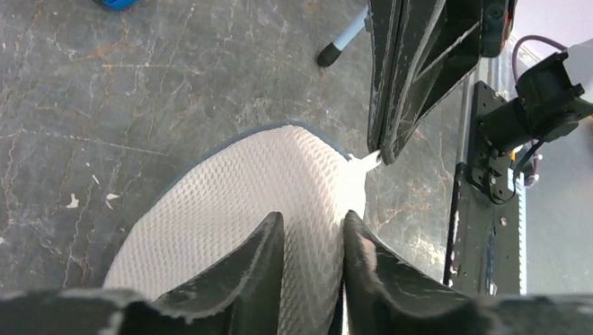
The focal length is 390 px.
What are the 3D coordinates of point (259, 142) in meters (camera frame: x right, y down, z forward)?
(-0.018, -0.012, 0.187)

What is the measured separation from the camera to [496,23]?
0.183 m

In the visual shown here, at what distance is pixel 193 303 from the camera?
2.77 inches

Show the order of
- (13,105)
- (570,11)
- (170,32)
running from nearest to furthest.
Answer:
(13,105)
(170,32)
(570,11)

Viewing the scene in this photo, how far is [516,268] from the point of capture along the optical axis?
1.563 feet

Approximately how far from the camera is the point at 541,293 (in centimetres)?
48.1

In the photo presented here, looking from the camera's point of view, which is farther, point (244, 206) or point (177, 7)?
point (177, 7)

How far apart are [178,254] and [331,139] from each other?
0.273 metres

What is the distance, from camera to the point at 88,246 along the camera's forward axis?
0.914 ft

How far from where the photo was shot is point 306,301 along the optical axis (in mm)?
121

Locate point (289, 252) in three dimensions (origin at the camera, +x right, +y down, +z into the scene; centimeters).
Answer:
(-0.2, 3.0, 13.5)

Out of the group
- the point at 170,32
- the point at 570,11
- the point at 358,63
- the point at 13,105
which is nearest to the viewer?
the point at 13,105

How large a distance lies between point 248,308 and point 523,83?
0.521 metres

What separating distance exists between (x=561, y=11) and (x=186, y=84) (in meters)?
0.701

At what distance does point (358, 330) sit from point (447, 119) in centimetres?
50.4

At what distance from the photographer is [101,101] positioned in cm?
32.4

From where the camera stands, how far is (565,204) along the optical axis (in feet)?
1.950

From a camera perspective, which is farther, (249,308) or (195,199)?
(195,199)

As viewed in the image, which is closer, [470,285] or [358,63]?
[470,285]

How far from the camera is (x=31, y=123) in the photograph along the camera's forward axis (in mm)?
294

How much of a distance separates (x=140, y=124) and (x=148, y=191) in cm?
6.0

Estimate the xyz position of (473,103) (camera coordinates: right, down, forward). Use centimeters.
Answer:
(26.5, -9.6, 56.8)

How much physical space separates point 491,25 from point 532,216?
17.81 inches
